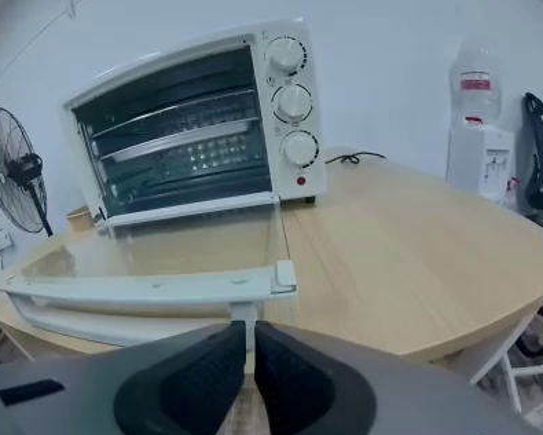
The real-world distance between the point at (x=91, y=226) and the point at (x=101, y=64) is approximately 1280 mm.
The z-distance from the camera to the point at (x=118, y=54) is 876 mm.
Looking at the point at (x=311, y=248) and the point at (x=294, y=317), what sits nearer the lens is the point at (x=294, y=317).
A straight line from the point at (x=388, y=125) to the point at (x=118, y=54) would be 1671 mm long.
Taking depth into account, the point at (x=294, y=317) and the point at (x=311, y=248) are 96 mm apart.
From the lens, the point at (x=101, y=64) is about 884 mm away.
The distance from the camera to the point at (x=388, y=125) is 1089 mm.
